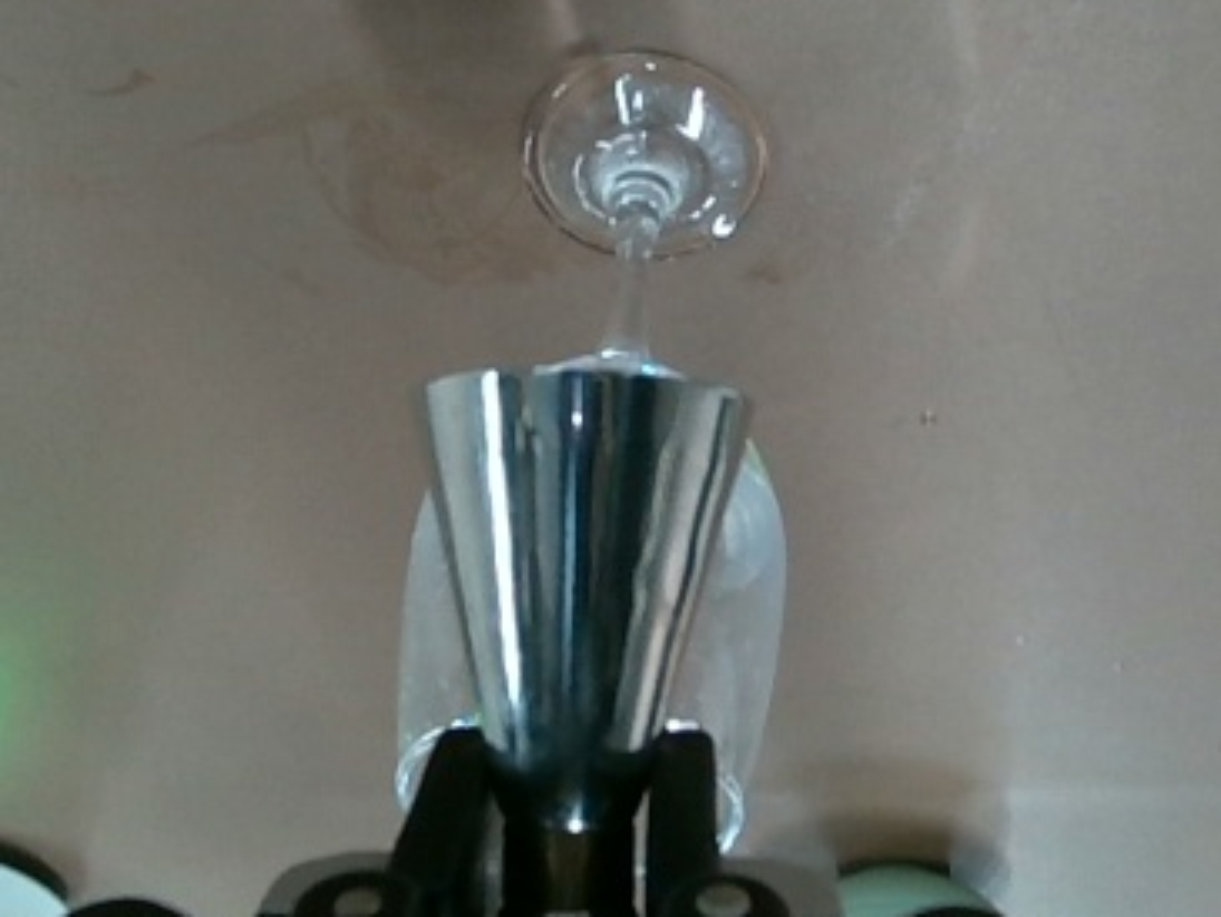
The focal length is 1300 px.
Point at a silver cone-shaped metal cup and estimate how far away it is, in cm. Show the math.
Position in the image: (587, 476)
Edges: (587, 366), (587, 828)
Size in the image = 828 - 366 = 462 px
Actual size ≈ 5.0 cm
Depth = focal length * actual size / size in the image = 1300 * 5.0 / 462 = 14.1 cm
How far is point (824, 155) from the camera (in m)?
0.363
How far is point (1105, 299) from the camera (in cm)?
39.2
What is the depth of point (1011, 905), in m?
0.695
